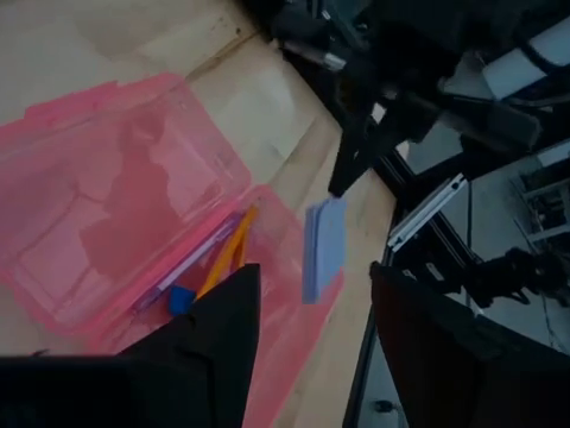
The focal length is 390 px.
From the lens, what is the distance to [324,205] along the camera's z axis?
269 mm

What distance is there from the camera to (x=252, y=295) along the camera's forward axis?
0.285ft

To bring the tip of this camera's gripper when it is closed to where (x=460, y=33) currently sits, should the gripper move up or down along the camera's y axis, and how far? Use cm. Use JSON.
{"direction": "up", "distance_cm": 11.7}

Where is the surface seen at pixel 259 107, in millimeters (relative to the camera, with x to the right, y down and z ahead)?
(-31, -128, 464)

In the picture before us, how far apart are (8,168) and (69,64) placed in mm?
106

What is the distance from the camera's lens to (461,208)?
3.148 meters

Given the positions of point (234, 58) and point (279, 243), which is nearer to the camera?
point (279, 243)

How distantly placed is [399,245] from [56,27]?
18.95 inches

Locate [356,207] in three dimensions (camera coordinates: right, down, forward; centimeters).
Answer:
(10.0, -0.9, 53.9)

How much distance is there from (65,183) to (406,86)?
24.2cm

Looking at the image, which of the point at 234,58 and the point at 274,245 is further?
the point at 234,58

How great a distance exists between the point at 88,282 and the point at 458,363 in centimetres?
24.8

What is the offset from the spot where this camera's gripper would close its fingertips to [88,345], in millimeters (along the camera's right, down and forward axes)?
(-134, 62, 130)

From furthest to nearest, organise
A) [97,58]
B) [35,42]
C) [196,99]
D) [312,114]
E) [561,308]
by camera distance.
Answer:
[561,308], [312,114], [196,99], [97,58], [35,42]

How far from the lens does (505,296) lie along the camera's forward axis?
2.209 ft

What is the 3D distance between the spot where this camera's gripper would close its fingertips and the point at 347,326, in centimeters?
33.9

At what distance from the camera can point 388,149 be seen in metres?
0.260

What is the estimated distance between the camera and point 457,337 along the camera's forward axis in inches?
2.57

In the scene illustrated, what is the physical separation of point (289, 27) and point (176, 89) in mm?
156

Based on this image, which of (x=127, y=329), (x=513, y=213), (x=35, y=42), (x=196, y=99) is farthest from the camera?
(x=513, y=213)

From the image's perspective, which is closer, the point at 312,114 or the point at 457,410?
the point at 457,410

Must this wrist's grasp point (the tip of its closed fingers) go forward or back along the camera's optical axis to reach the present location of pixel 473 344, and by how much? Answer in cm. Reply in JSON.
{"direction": "back", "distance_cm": 4.7}

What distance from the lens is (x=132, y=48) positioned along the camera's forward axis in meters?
0.355

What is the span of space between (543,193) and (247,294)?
486.1 cm

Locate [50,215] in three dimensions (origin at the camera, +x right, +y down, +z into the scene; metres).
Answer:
(-0.154, 0.001, 0.251)

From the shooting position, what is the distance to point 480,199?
3.531 m

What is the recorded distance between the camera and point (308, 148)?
50.7cm
